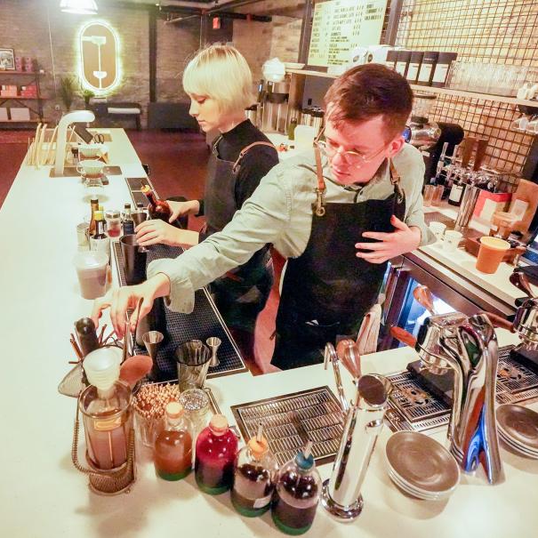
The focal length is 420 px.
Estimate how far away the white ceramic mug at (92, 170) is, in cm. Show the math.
Endpoints: (78, 169), (104, 169)
Real size: about 17.6 cm
Apparent size = 104 - 78 = 26 px
Depth = focal length * real size / apparent size = 420 * 17.6 / 26 = 284.3 cm
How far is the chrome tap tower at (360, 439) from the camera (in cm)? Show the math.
Endpoints: (373, 374), (338, 519)
Real size: about 29.9 cm
Apparent size = sqrt((373 - 338)^2 + (519 - 374)^2) = 149 px
Depth = focal length * real size / apparent size = 420 * 29.9 / 149 = 84.3 cm
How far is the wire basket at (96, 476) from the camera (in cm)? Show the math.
Endpoints: (78, 408), (128, 490)
Real size: about 20.7 cm
Apparent size = sqrt((128 - 78)^2 + (490 - 408)^2) = 96 px
Depth = focal length * real size / apparent size = 420 * 20.7 / 96 = 90.6 cm
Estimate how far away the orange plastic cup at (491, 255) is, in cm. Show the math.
Endpoints: (492, 236), (492, 274)
Real size: about 19.0 cm
Apparent size = 274 - 236 = 38 px
Depth = focal length * real size / apparent size = 420 * 19.0 / 38 = 210.0 cm
